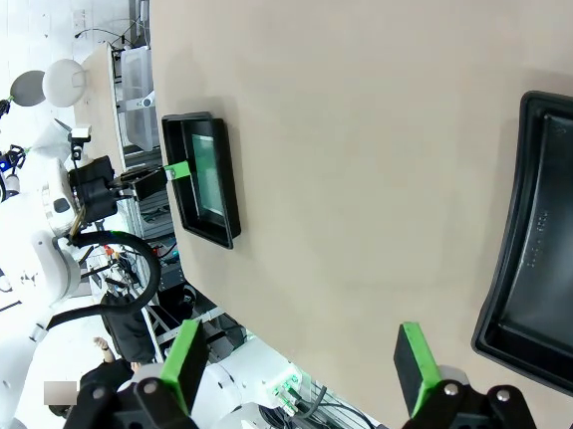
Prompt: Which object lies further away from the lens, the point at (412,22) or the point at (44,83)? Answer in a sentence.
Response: Between the point at (412,22) and the point at (44,83), the greater distance from the camera belongs to the point at (44,83).

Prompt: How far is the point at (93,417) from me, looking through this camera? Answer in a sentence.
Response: The point at (93,417) lies at roughly 7.5 cm from the camera.

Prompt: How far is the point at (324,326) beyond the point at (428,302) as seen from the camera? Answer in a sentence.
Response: The range offset of the point at (324,326) beyond the point at (428,302) is 12.7 cm.

